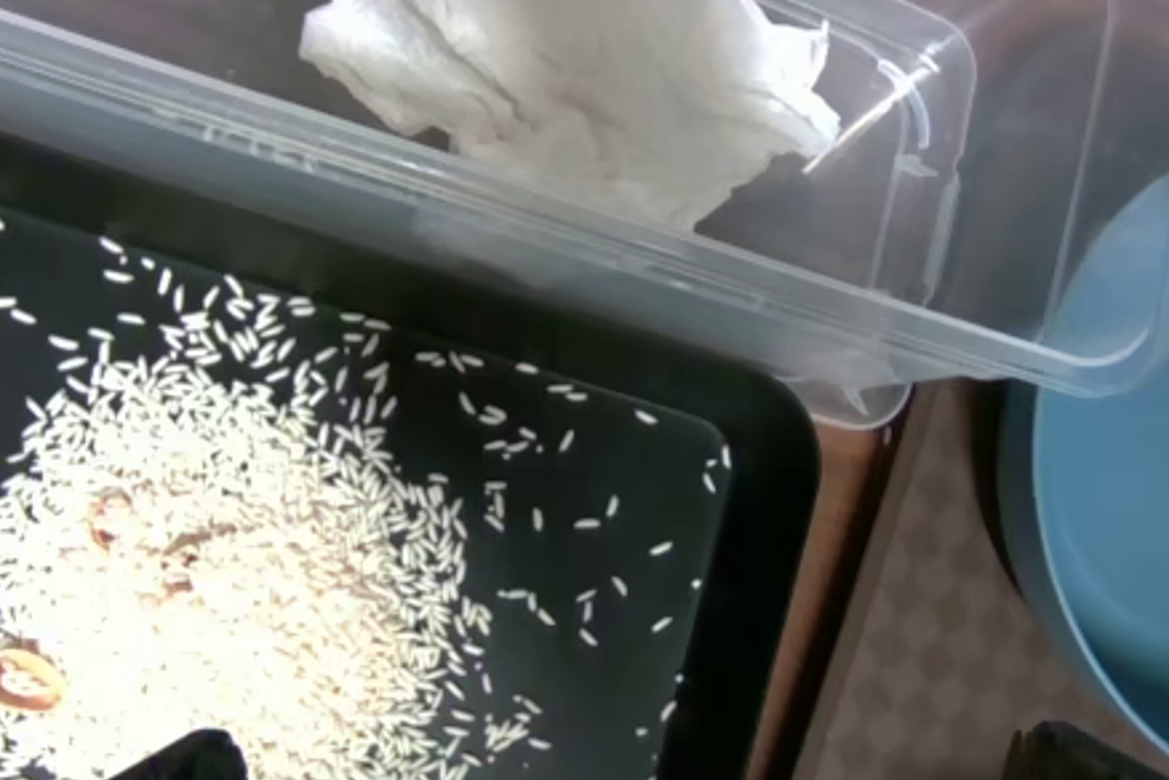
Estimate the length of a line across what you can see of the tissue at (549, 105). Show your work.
True span ≈ 12.9 cm
Edges: (366, 105), (826, 105)
Apparent span = 826 - 366 = 460 px
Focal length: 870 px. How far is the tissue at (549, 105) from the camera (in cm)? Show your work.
Distance = focal length · true span / apparent span = 870 · 12.9 / 460 = 24.4 cm
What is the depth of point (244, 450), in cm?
23.7
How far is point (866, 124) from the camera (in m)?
0.28
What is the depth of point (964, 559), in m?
0.29
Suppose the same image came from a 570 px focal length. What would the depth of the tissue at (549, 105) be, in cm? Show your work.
Distance = focal length · true span / apparent span = 570 · 12.9 / 460 = 16.0 cm
